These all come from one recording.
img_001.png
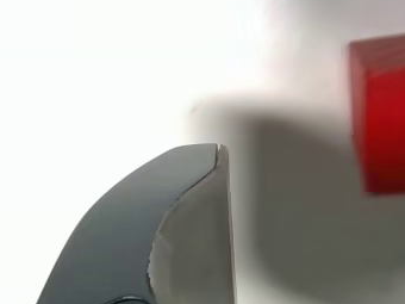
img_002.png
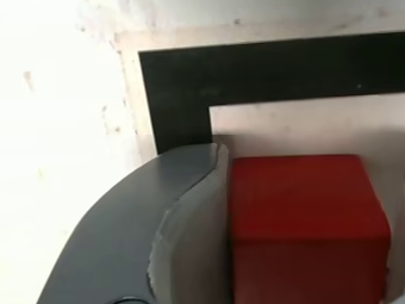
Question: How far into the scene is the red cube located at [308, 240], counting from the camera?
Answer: The estimated depth of the red cube located at [308, 240] from the camera is 11.1 cm.

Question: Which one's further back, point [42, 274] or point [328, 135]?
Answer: Between point [42, 274] and point [328, 135], the object deeper in the scene is point [42, 274].

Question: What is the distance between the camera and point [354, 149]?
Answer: Point [354, 149] is at a depth of 14.4 cm.

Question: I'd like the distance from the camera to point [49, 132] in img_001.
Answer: The distance between the lens and point [49, 132] in img_001 is 20.2 cm.

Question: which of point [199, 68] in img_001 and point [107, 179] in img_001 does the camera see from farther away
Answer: Comparing how far point [199, 68] in img_001 and point [107, 179] in img_001 are from the camera, the farther is point [107, 179] in img_001.

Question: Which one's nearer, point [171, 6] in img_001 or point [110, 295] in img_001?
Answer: Of point [171, 6] in img_001 and point [110, 295] in img_001, nearest the camera position is point [110, 295] in img_001.

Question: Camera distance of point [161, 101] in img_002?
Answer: In camera coordinates, point [161, 101] in img_002 has a depth of 14.0 cm.

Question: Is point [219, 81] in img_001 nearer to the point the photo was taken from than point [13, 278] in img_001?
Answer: Yes

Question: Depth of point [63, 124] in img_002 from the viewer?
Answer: The camera depth at point [63, 124] in img_002 is 14.6 cm.

